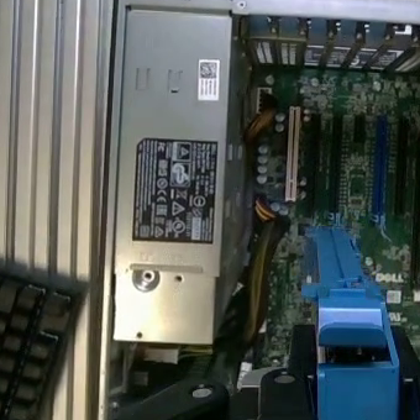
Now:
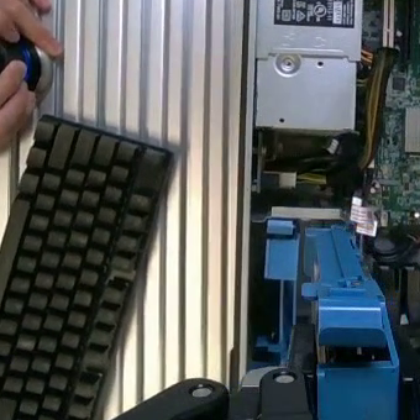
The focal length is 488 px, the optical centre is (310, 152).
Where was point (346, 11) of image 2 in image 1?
[205, 227]
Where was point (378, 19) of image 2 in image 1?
[284, 165]
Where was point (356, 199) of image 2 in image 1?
[246, 364]
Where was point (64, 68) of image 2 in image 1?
out of view
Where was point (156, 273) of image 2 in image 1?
[62, 409]
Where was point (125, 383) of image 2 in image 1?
out of view
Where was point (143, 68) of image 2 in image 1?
[52, 205]
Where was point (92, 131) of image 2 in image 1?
out of view
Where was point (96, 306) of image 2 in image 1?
out of view
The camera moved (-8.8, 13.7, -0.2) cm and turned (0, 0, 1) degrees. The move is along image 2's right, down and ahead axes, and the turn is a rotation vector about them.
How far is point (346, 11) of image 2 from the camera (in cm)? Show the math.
Match in image 1: (205, 227)
Lens distortion: small
With the camera's turn undone = (205, 227) rotated by (0, 0, -1) degrees = (206, 229)
Shift in y = 229 - 11 = 218 px
Pixels from centre = 229 - 152 = 77 px
Depth = (focal length * move down - pixels from centre * move ahead) / shift = (488 * 13.7 - 77 * (-0.2)) / 218 = (6685.6 - (-15.4)) / 218 = 6701 / 218 = 30.7 cm
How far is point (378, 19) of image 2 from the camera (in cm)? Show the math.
Match in image 1: (284, 165)
Lens distortion: small
With the camera's turn undone = (284, 165) rotated by (0, 0, -1) degrees = (284, 165)
Shift in y = 165 - 19 = 146 px
Pixels from centre = 165 - 152 = 13 px
Depth = (focal length * move down - pixels from centre * move ahead) / shift = (488 * 13.7 - 13 * (-0.2)) / 146 = (6685.6 - (-2.6)) / 146 = 6688.2 / 146 = 45.8 cm
